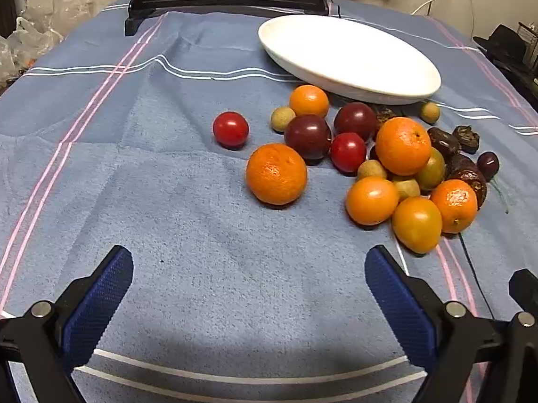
Prompt: will need to grip the cherry tomato located at (228, 128), how wide is it
Give it in cm.
Response: About 3.0 cm.

Prompt: Length of the straight line joining the white oval plate located at (354, 60) and the cherry tomato located at (228, 128)? Give it in cm.
Response: About 25.4 cm.

